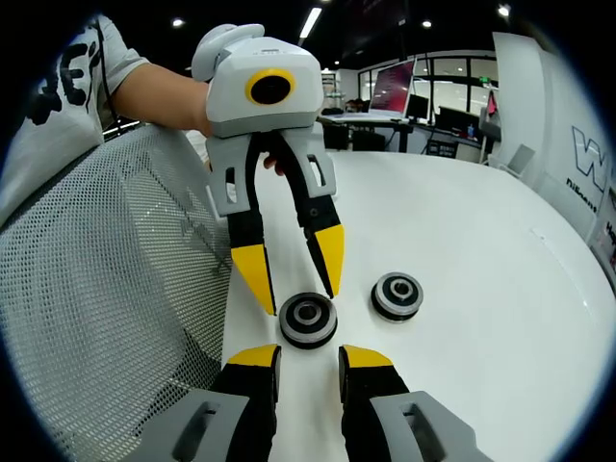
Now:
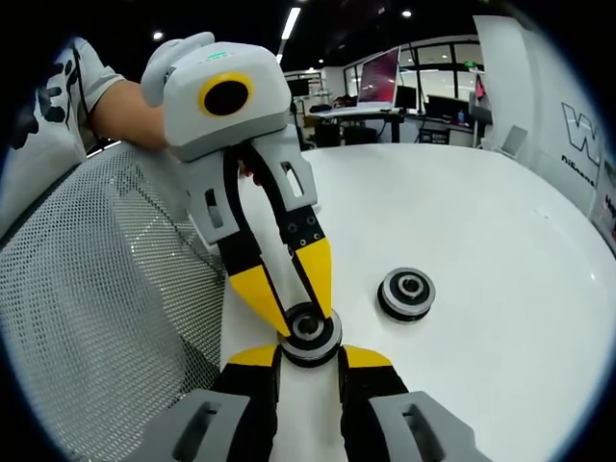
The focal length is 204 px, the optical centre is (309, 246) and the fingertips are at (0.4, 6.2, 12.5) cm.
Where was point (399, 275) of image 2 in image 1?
[392, 279]
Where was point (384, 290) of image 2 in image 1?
[377, 291]
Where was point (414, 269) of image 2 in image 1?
[405, 275]
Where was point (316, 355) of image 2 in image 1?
[313, 339]
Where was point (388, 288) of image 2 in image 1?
[381, 289]
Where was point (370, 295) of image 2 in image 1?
[364, 294]
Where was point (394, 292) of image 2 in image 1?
[386, 293]
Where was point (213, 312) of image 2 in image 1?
[212, 301]
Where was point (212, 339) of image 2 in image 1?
[210, 327]
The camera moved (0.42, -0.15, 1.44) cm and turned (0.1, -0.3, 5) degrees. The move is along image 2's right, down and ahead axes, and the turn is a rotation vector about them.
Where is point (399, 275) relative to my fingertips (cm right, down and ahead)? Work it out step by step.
Match in image 1: (392, 279)
Lens distortion: small
With the camera's turn undone = (392, 279) rotated by (-0.1, 0.3, -5) degrees = (396, 272)
Shift in x = 396 - 399 = -3 px, too small to triangulate
Depth by eye ≈ 14.2 cm
Right of the camera ≈ 6.8 cm
Down from the camera ≈ 2.2 cm
Offset = (right, down, depth) - fingertips = (6.8, 2.2, 14.2) - (0.4, 6.2, 12.5) = (6.4, -4.0, 1.7) cm
Between the fingers? no
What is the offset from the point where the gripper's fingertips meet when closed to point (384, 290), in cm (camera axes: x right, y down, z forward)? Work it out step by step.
Match in image 1: (377, 291)
Lens distortion: small
With the camera's turn undone = (377, 291) rotated by (-0.1, 0.3, -5) degrees = (382, 285)
Shift in y = 285 - 290 = -5 px, too small to triangulate
Depth by eye ≈ 13.4 cm
Right of the camera ≈ 5.3 cm
Down from the camera ≈ 3.1 cm
Offset = (right, down, depth) - fingertips = (5.3, 3.1, 13.4) - (0.4, 6.2, 12.5) = (4.9, -3.1, 0.9) cm
Between the fingers? no
